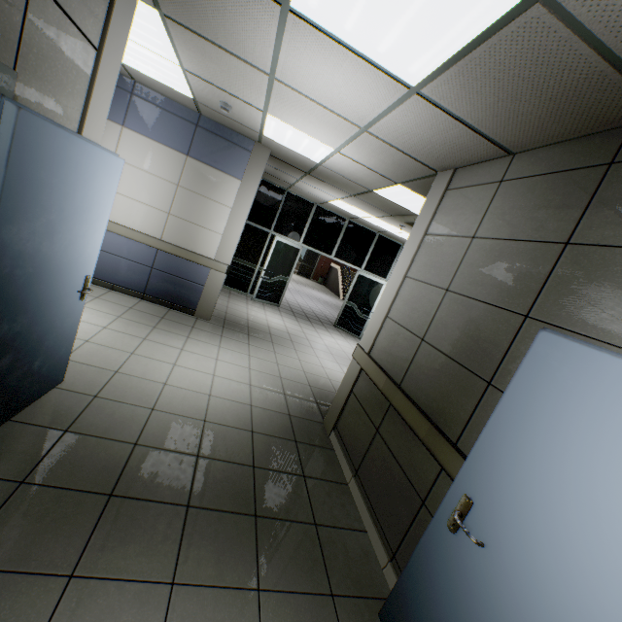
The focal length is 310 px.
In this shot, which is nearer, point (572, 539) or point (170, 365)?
point (572, 539)

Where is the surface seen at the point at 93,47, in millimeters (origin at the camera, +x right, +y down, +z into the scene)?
(-1363, -1655, 1951)

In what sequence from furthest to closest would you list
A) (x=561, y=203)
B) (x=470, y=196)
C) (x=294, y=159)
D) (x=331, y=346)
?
(x=331, y=346) → (x=294, y=159) → (x=470, y=196) → (x=561, y=203)

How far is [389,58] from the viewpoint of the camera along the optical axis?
6.63 feet

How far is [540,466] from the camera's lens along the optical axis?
1436 mm

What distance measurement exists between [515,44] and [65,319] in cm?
341

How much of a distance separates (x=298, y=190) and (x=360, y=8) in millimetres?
6625

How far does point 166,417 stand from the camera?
2.96m

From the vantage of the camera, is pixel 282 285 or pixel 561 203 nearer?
pixel 561 203

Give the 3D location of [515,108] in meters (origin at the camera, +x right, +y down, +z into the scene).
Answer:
(1.31, -1.30, 1.99)

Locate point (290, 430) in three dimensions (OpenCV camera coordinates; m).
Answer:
(-0.24, 1.37, 3.58)

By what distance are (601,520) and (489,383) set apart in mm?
907

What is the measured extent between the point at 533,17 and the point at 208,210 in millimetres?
4954

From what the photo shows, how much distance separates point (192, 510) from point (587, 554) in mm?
2178

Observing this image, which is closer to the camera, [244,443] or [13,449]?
[13,449]

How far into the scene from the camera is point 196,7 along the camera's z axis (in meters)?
2.33

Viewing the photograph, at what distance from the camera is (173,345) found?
14.5 feet

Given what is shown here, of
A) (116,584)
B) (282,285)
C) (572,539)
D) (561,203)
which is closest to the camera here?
(572,539)

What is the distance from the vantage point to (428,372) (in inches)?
103

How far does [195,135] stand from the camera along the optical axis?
16.8ft

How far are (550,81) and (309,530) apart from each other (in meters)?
3.29

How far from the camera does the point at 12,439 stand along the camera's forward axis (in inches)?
84.2

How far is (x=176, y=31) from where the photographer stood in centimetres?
280
